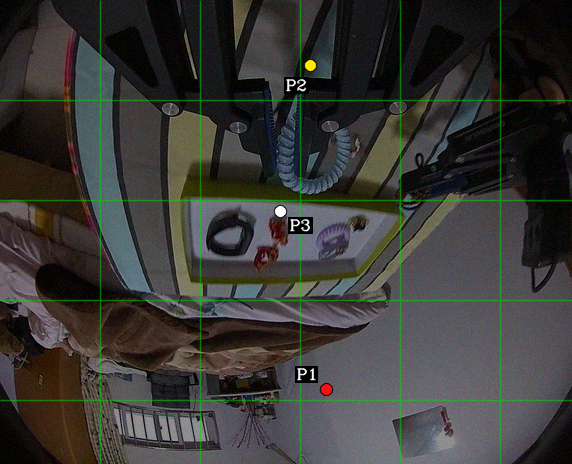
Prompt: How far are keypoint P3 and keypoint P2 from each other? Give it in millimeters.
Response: approx. 166 mm

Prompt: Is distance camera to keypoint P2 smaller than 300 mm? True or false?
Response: true

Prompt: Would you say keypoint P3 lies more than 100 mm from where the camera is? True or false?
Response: true

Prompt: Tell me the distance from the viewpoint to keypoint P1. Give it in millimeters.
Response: approx. 1503 mm

